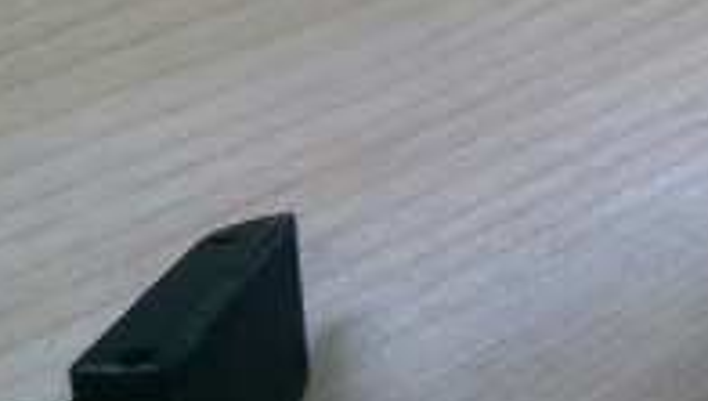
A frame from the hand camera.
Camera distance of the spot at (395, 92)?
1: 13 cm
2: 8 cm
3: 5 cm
1: 13 cm
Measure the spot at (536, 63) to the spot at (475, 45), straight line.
1 cm
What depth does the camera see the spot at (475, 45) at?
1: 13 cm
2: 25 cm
1: 13 cm
